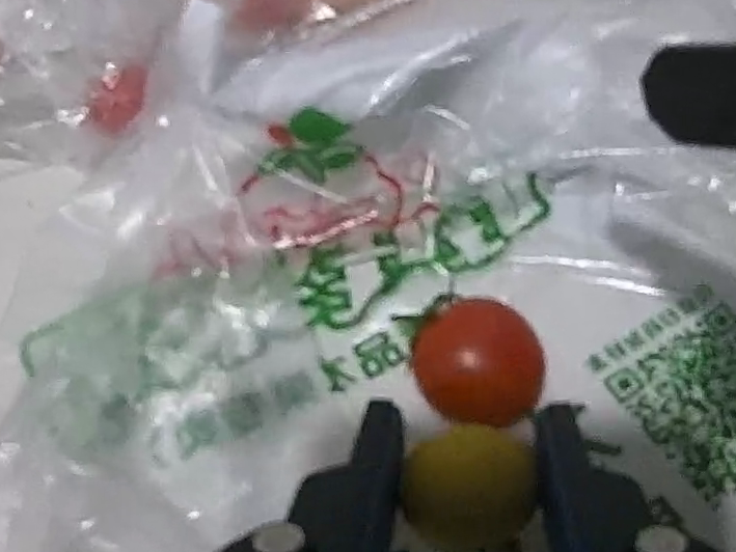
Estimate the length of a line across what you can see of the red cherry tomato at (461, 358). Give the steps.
Real size: about 2.9 cm
Edges: (412, 353), (544, 369)
Size in the image = sqrt((544 - 412)^2 + (369 - 353)^2) = 133 px
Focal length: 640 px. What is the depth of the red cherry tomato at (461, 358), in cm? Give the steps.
Distance = focal length * real size / size in the image = 640 * 2.9 / 133 = 14.0 cm
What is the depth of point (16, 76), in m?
0.20
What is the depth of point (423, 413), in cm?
14.4
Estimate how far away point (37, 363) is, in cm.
14.3
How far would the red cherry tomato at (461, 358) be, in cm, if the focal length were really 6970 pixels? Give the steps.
Distance = focal length * real size / size in the image = 6970 * 2.9 / 133 = 152.0 cm
